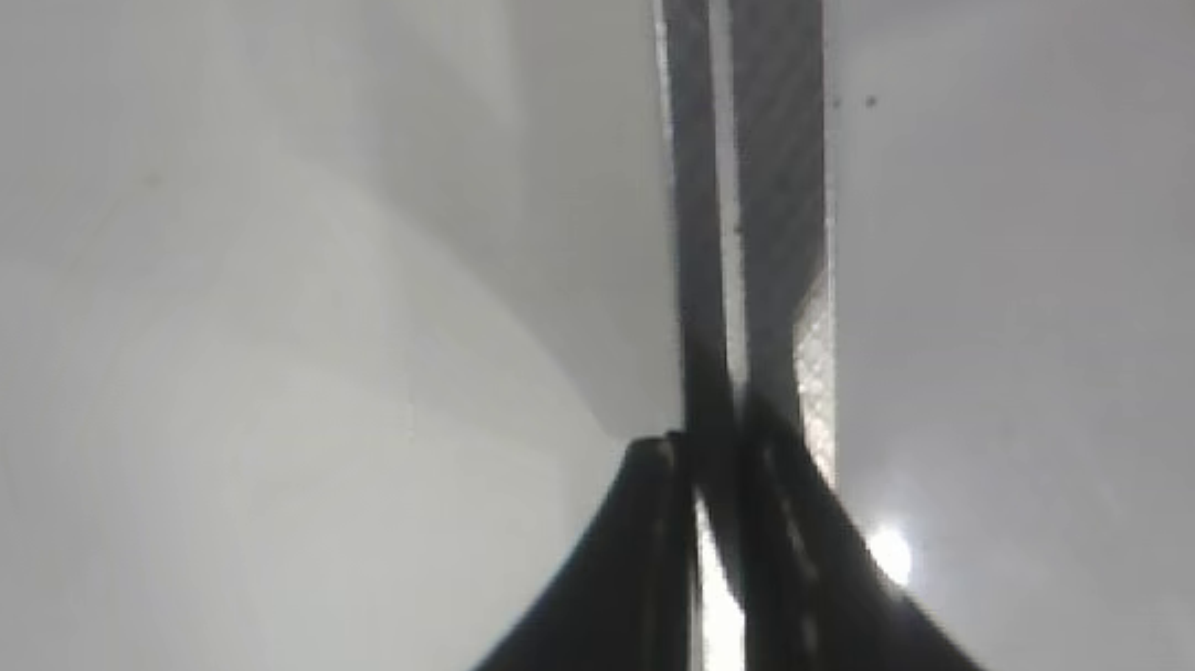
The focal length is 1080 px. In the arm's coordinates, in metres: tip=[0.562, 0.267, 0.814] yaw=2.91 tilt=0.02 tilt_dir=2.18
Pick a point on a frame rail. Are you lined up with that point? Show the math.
Frame rail: at (752, 76)
Where the gripper would land: (720, 506)
Offset right in the image ≈ 0.003 m
Offset up in the image ≈ 0.051 m
Image right, in the arm's axes = (cos(yaw), sin(yaw)) = (cos(2.91), sin(2.91)) = (-0.973, 0.230)
Image up, in the arm's axes = (-sin(yaw), cos(yaw)) = (-0.230, -0.973)
Move = offset right · image right + offset up · image up = 0.003 · (-0.973, 0.230) + 0.051 · (-0.230, -0.973) = (-0.015, -0.049) m
New position = tip + move = (0.562, 0.267) + (-0.015, -0.049) = (0.547, 0.218) m
Distance to move = √((-0.015)² + (-0.049)²) = 0.051 m
Lined up (within 0.02 m)? 0.051 ≥ 0.02, so no
